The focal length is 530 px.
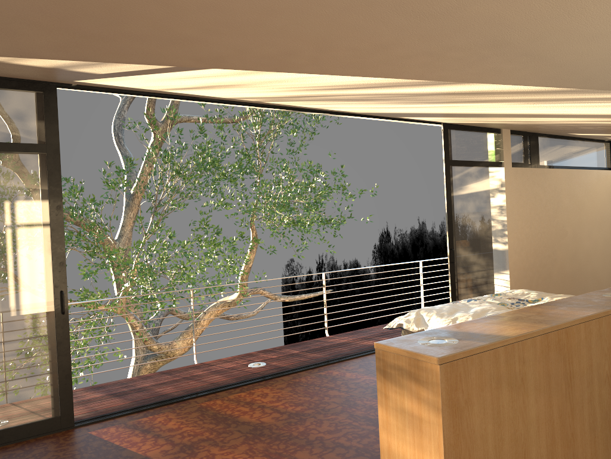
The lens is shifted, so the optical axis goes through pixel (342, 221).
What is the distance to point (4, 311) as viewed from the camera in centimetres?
358

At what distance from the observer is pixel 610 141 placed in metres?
8.64

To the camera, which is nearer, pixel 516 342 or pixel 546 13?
pixel 516 342

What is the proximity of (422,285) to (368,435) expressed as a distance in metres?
4.12

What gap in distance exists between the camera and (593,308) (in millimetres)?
2303

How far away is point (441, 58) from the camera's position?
250cm

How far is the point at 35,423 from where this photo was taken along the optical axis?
367 cm

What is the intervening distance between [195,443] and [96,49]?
2.45m

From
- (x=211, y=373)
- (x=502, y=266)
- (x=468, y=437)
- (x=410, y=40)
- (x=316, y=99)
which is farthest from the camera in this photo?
(x=502, y=266)

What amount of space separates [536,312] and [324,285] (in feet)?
14.1

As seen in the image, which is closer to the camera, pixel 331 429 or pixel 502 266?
pixel 331 429

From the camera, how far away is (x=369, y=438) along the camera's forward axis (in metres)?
3.38

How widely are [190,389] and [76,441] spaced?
1.09 m

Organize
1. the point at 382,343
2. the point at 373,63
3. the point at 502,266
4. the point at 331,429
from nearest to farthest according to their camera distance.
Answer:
the point at 382,343 < the point at 373,63 < the point at 331,429 < the point at 502,266

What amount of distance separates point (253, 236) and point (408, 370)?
9539mm

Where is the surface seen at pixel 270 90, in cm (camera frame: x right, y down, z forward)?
(-50, -91, 366)

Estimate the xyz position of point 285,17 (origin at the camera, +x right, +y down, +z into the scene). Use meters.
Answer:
(-0.23, -0.82, 2.12)

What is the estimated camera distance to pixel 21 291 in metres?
3.64

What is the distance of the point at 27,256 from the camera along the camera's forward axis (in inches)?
144

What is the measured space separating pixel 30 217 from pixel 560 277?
659 centimetres

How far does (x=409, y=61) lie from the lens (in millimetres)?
2554

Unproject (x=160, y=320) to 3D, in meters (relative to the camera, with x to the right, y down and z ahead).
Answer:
(-4.67, 2.54, 13.54)
